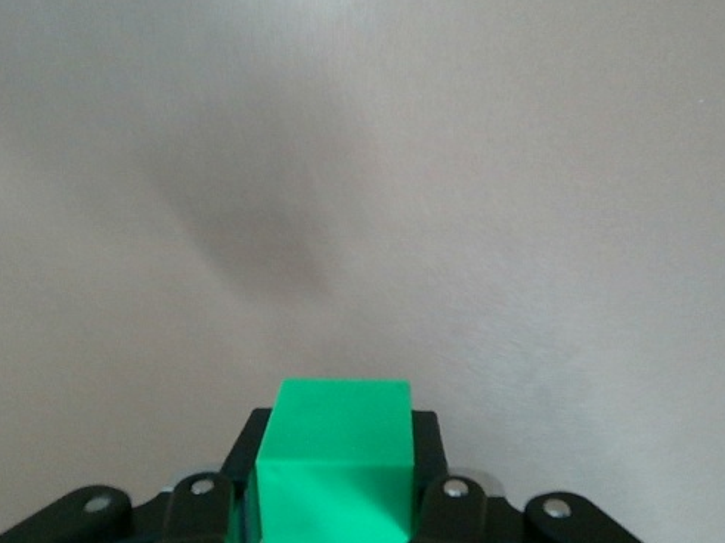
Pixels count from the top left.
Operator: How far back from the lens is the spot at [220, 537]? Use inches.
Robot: about 3.8 inches
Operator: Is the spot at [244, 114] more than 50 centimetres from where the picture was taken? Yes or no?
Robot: no
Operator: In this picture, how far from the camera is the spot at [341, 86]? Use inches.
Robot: about 8.9 inches
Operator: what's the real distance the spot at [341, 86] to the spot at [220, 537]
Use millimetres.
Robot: about 175 millimetres
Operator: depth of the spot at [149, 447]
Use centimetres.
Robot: about 26.3 centimetres
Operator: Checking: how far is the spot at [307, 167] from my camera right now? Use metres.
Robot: about 0.233 metres
